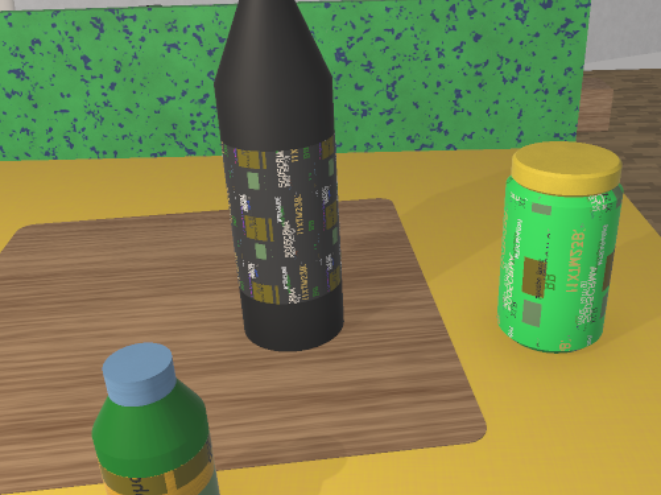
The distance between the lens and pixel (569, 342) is 472 mm.
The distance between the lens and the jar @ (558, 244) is 440 mm.
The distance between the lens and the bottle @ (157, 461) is 309 mm.
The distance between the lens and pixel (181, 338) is 524 mm.
